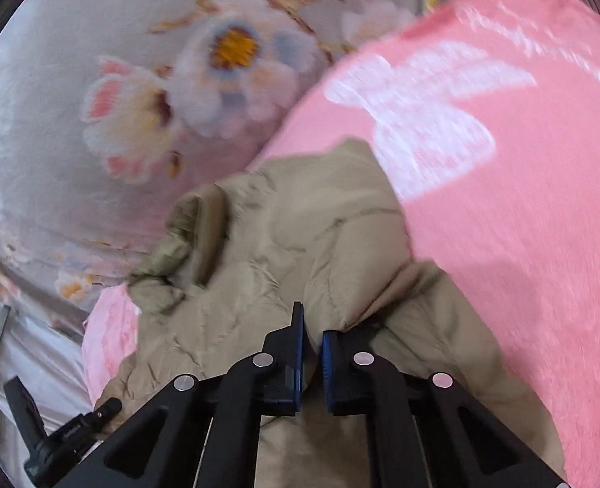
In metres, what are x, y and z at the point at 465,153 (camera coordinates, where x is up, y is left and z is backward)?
(0.067, -0.120, -0.149)

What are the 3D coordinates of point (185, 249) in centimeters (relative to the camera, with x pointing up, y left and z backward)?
(-0.7, 15.2, -31.5)

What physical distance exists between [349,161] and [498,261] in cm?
13.7

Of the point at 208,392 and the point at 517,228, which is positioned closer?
the point at 208,392

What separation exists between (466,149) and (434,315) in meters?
0.128

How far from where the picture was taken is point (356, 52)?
1.049 ft

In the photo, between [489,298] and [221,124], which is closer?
[489,298]

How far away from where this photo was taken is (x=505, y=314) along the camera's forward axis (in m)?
0.092

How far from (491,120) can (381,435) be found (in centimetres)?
21.8

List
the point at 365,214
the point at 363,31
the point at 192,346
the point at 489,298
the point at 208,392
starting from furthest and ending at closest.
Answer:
1. the point at 363,31
2. the point at 192,346
3. the point at 365,214
4. the point at 489,298
5. the point at 208,392

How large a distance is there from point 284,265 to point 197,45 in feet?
1.036

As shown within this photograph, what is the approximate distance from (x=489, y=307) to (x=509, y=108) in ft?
0.549

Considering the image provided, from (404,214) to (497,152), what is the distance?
0.287 ft

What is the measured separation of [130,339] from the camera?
457 mm

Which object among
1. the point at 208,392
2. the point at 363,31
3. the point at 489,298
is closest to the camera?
the point at 208,392

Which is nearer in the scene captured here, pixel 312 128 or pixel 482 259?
pixel 482 259

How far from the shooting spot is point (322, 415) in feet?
0.358

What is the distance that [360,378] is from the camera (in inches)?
2.89

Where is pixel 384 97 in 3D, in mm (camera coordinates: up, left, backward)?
(172, -96, -251)

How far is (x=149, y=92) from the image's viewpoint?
260 mm

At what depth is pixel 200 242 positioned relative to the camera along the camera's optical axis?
25.8 cm

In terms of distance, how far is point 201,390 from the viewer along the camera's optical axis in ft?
0.223

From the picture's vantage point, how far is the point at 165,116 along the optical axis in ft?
0.974
